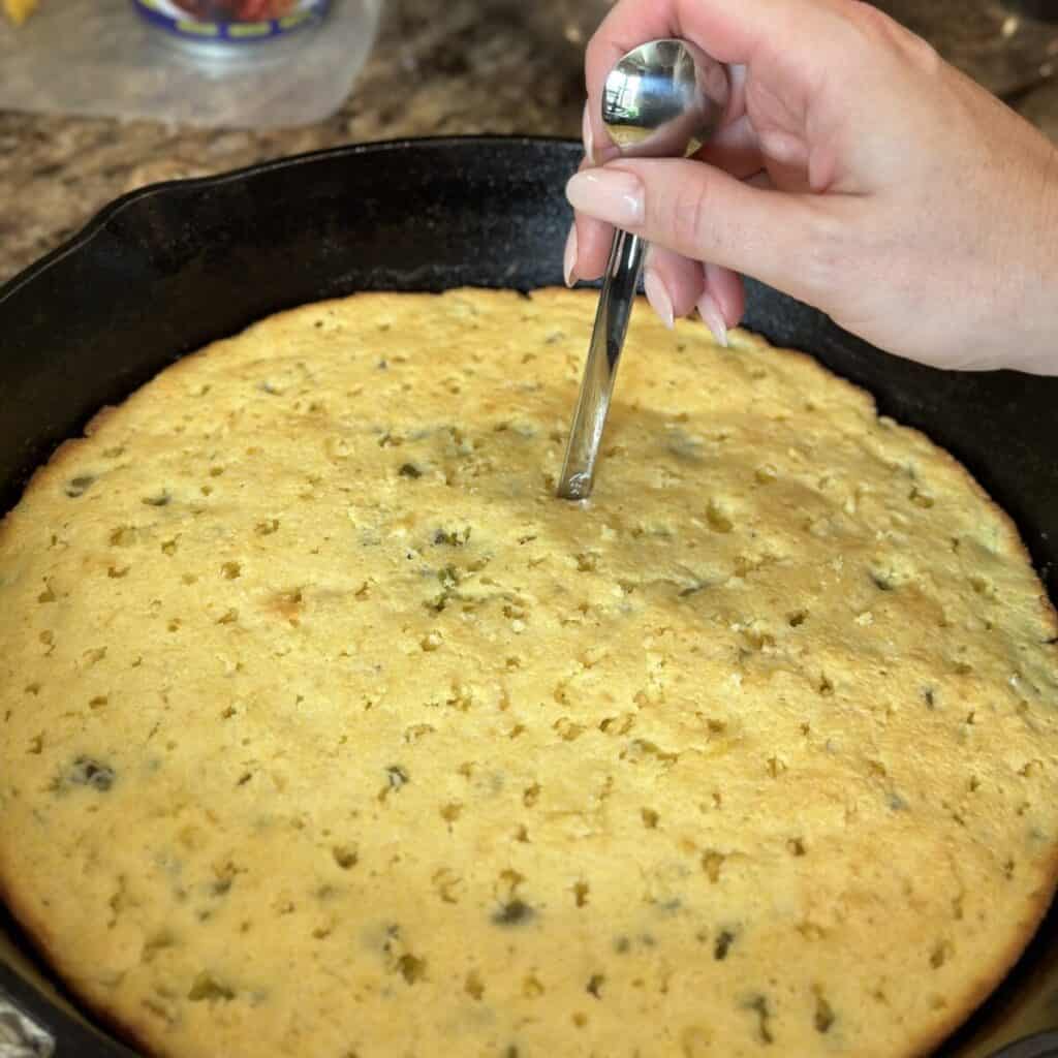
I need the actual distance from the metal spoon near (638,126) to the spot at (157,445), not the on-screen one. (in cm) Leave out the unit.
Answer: 16.6
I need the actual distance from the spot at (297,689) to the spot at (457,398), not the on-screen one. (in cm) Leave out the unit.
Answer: 11.8
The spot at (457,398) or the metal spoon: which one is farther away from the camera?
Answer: spot at (457,398)
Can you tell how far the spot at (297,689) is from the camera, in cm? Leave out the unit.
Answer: 43.8
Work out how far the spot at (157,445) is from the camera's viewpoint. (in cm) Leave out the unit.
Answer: 49.8
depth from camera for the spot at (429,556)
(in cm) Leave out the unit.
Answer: 46.9
